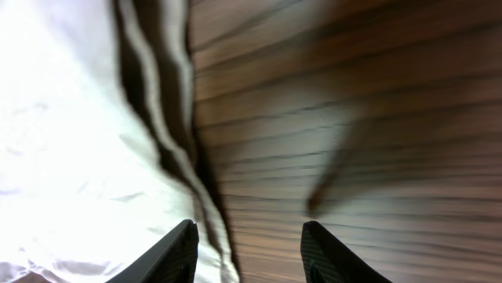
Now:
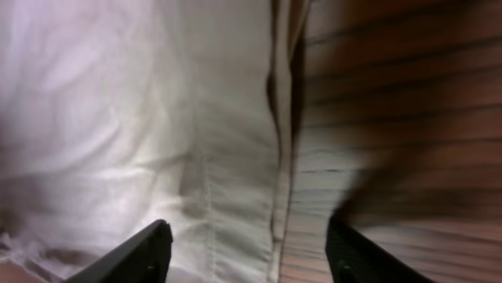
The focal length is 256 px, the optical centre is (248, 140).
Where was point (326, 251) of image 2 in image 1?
on the gripper
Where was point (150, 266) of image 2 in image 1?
on the gripper
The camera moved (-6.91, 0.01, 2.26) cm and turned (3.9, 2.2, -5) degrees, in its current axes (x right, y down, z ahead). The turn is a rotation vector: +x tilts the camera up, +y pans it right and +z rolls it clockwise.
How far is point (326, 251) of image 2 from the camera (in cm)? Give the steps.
Match in image 1: it moves with the camera, so can't triangulate
Depth ≈ 9.9 cm
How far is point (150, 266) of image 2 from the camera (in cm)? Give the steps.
Match in image 1: it moves with the camera, so can't triangulate
Depth ≈ 7.8 cm
